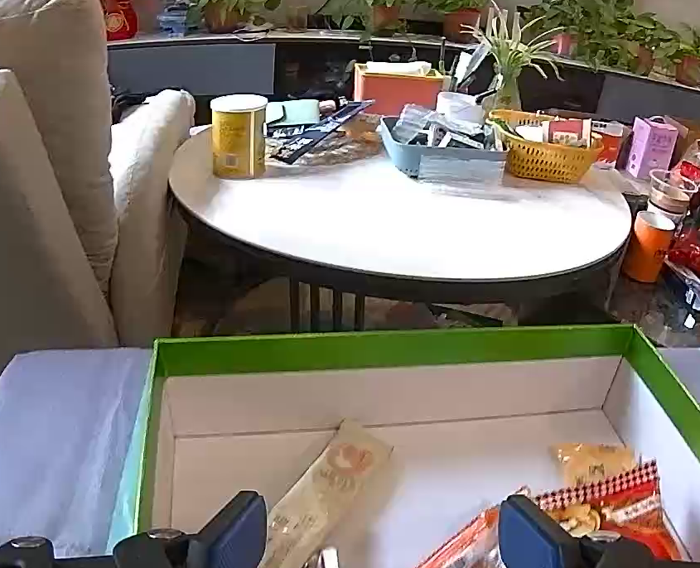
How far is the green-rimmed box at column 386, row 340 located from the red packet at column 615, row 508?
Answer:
14.3 cm
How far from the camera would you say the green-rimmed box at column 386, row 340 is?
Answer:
32.0 cm
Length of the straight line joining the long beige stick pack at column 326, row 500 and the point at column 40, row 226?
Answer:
36.8 cm
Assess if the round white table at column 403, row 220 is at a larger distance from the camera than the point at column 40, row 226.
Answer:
yes
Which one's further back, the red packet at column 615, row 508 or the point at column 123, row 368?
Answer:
the point at column 123, row 368
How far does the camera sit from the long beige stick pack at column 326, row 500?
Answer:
27.9 cm
